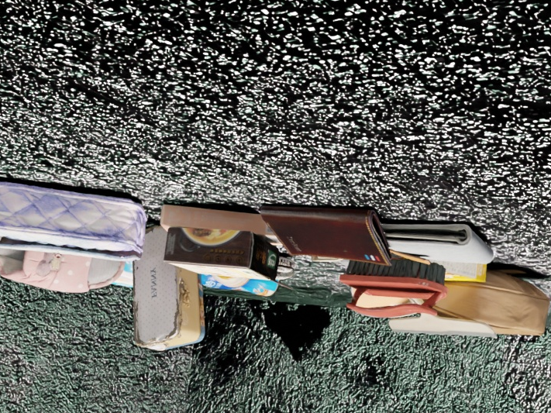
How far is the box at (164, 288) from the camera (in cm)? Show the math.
Edges: (159, 226), (163, 350)
Actual span ≈ 17.4 cm
Apparent span = √((163 − 159)² + (350 − 226)²) = 124 px
Focal length ≈ 710 px
Distance = focal length × actual span ÷ apparent span = 710 × 17.4 ÷ 124 = 99.6 cm
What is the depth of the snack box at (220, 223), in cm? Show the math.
Edges: (160, 216), (275, 233)
Actual span ≈ 14.0 cm
Apparent span = √((275 − 160)² + (233 − 216)²) = 116 px
Distance = focal length × actual span ÷ apparent span = 710 × 14.0 ÷ 116 = 85.7 cm
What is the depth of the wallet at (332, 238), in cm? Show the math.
Edges: (264, 221), (385, 235)
Actual span ≈ 13.0 cm
Apparent span = √((385 − 264)² + (235 − 221)²) = 122 px
Distance = focal length × actual span ÷ apparent span = 710 × 13.0 ÷ 122 = 75.7 cm
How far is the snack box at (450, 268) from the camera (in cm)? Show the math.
Edges: (394, 256), (486, 270)
Actual span ≈ 12.6 cm
Apparent span = √((486 − 394)² + (270 − 256)²) = 93 px
Distance = focal length × actual span ÷ apparent span = 710 × 12.6 ÷ 93 = 96.2 cm
